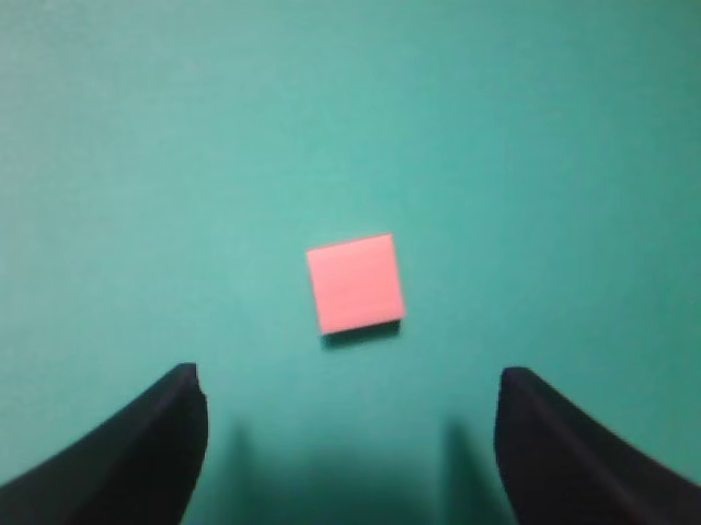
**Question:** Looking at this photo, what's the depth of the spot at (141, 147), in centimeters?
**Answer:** 21.4 centimeters

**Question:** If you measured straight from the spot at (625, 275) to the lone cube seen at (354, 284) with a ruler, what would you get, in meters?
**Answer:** 0.107 meters

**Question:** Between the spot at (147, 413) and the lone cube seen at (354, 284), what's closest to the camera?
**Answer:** the spot at (147, 413)

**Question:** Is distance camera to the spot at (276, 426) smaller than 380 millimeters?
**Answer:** yep

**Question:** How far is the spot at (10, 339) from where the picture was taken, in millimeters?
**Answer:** 213 millimeters

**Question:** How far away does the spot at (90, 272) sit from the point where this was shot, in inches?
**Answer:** 8.4 inches

